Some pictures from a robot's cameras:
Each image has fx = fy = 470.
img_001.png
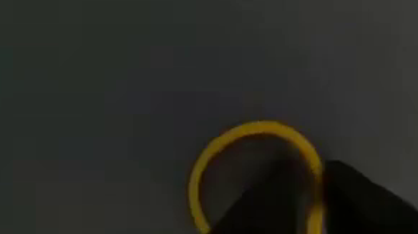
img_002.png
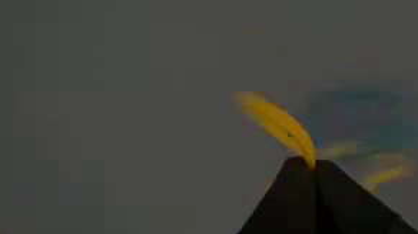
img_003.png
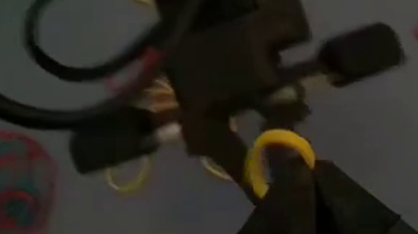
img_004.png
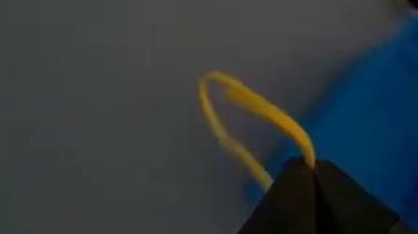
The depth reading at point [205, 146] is 0.267 metres.
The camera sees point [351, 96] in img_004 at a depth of 0.237 metres.
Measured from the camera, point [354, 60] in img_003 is 0.237 metres away.
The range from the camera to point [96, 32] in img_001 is 0.090 metres.
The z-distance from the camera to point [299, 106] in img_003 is 0.251 metres.
